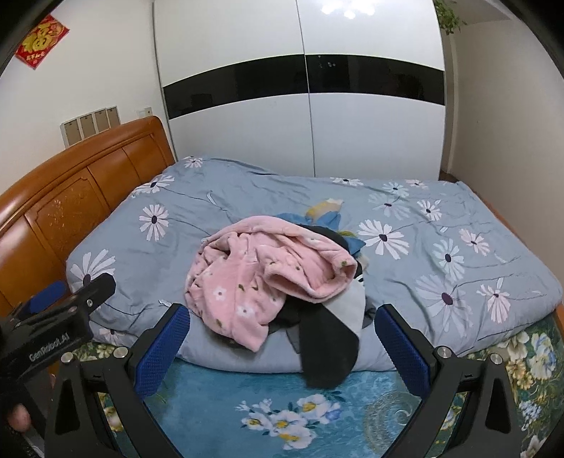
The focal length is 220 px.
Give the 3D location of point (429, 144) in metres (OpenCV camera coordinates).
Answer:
(1.022, -0.605, 1.201)

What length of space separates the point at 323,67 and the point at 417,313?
1.370 meters

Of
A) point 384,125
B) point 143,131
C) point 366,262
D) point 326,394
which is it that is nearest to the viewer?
point 326,394

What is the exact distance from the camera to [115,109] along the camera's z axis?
875 mm

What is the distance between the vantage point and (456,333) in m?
0.388

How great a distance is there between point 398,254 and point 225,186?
830 mm

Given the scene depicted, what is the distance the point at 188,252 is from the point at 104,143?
2.386 ft

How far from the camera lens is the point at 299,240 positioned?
532 millimetres

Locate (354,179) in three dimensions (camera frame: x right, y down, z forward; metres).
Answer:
(0.440, -0.303, 1.267)

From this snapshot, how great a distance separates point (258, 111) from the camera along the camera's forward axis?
129.0 centimetres

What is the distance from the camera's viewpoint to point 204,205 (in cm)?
91.0

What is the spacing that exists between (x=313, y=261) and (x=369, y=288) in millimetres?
221

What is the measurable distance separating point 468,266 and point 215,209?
1.049 meters

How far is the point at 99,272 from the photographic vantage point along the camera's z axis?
1.627 ft

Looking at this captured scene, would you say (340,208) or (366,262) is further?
(340,208)

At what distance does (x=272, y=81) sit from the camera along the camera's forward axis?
1.167 m

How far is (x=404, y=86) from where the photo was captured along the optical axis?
41.09 inches

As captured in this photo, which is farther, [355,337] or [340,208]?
[340,208]

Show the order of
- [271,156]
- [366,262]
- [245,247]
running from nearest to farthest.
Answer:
[245,247]
[366,262]
[271,156]

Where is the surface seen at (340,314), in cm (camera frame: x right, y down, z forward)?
(13.7, 19.8, 47.5)

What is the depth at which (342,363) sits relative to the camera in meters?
0.411

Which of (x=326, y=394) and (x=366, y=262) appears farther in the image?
(x=366, y=262)

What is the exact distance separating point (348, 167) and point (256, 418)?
1447 mm
